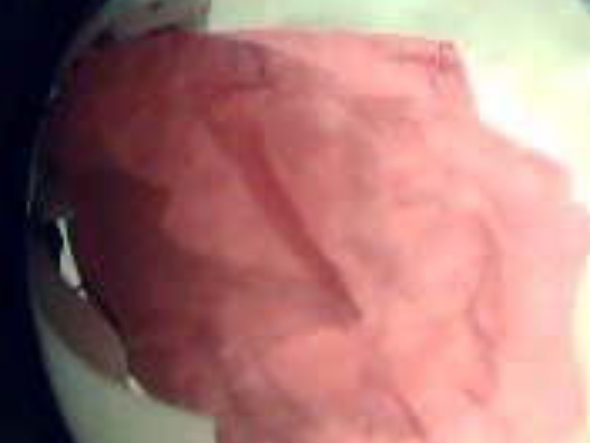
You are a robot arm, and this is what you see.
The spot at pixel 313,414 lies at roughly 11 cm from the camera.
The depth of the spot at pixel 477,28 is 14 cm.
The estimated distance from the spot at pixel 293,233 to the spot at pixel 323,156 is 4 cm.
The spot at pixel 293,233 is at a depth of 13 cm.
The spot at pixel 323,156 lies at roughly 12 cm from the camera.
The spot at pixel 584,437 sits 7 cm from the camera.
